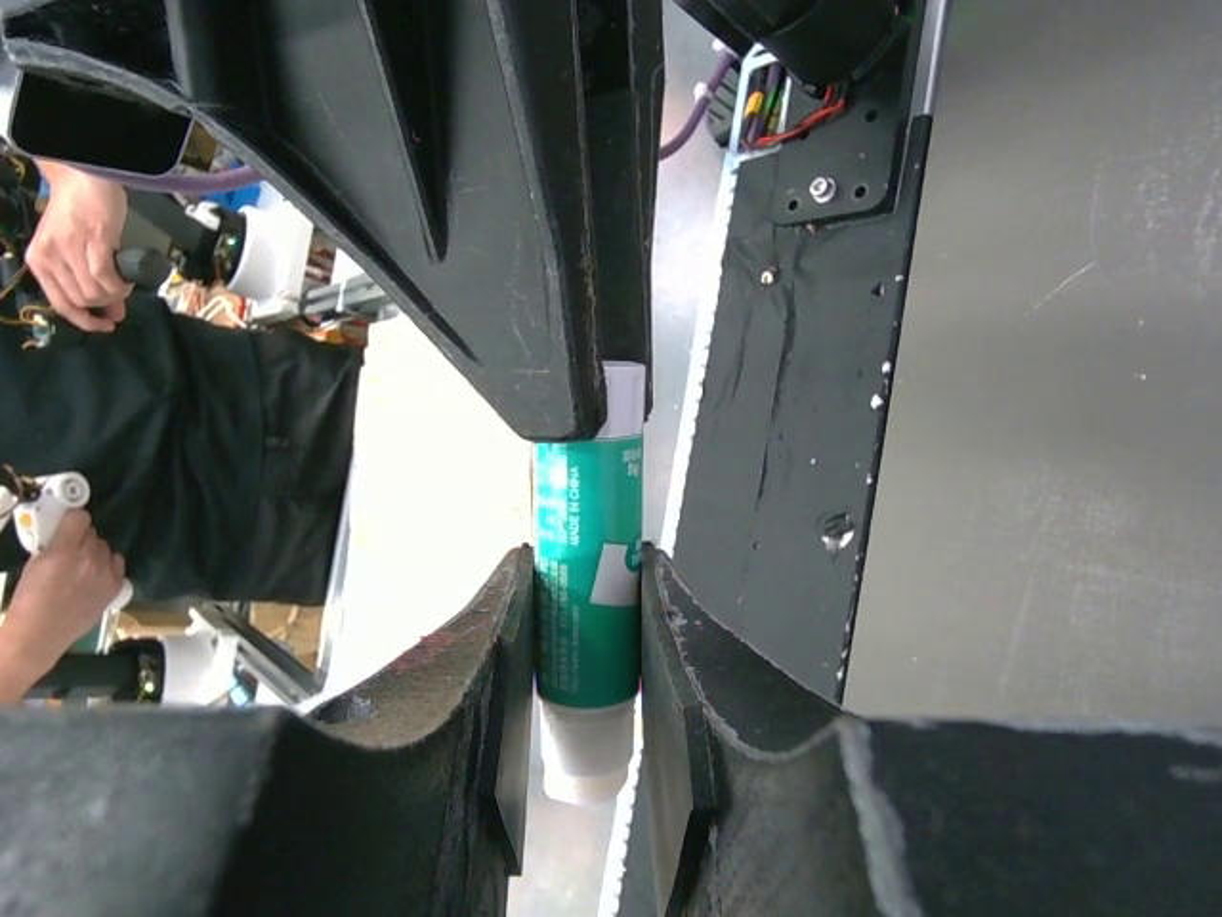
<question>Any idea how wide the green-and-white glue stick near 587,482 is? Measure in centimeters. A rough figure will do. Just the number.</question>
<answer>2</answer>
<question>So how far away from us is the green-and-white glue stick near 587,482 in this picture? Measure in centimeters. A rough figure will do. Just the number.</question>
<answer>12</answer>
